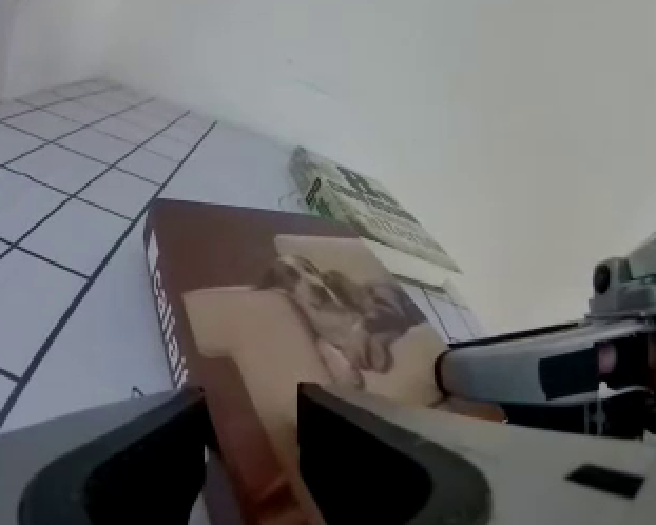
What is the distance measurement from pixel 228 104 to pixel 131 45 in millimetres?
200

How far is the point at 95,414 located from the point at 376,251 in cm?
28.3

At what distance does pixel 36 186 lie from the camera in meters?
0.16

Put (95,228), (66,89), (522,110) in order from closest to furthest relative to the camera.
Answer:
(95,228)
(66,89)
(522,110)

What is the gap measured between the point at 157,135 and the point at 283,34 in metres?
0.29

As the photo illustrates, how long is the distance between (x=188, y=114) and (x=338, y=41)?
28.4 centimetres

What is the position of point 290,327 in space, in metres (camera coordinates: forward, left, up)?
(0.134, 0.015, -0.028)

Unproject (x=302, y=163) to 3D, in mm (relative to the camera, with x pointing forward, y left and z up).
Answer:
(436, 32, 139)

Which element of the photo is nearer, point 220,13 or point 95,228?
point 95,228

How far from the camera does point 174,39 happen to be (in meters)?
0.41

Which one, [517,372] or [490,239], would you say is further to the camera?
[490,239]

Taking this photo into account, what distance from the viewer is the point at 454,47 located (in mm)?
516

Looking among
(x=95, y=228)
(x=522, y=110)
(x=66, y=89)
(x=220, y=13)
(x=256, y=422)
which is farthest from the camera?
(x=522, y=110)

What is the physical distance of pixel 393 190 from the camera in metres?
0.65

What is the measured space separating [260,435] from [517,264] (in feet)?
3.01

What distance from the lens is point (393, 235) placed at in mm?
353

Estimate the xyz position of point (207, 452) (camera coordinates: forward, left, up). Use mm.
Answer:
(95, 37, -66)

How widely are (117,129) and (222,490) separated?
360mm

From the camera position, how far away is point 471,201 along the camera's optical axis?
0.70 metres

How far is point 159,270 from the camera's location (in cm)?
12.3

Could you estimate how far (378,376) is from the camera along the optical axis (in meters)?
0.14

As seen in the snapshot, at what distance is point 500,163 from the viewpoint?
2.183ft

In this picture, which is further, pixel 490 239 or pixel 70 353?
pixel 490 239
